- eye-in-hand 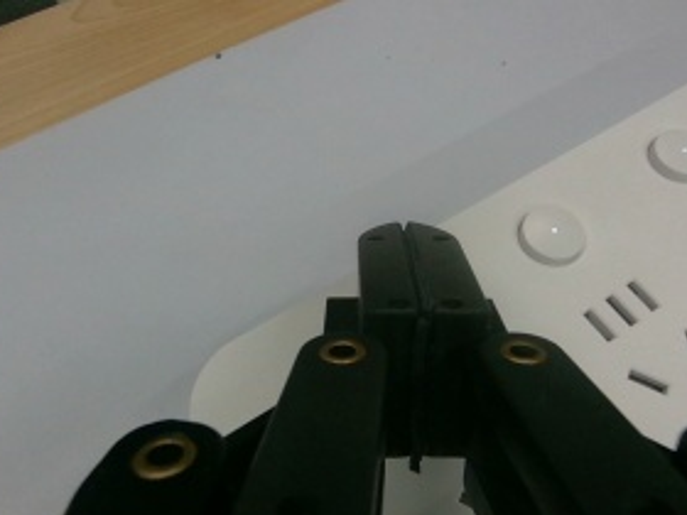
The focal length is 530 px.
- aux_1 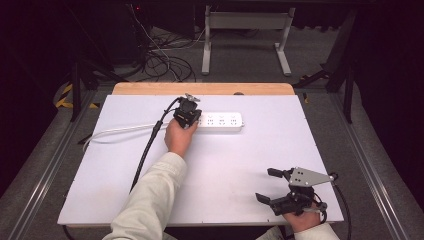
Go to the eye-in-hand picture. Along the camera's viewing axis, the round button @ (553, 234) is 119 millimeters out.
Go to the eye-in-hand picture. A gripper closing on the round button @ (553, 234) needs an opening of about 15 millimeters.
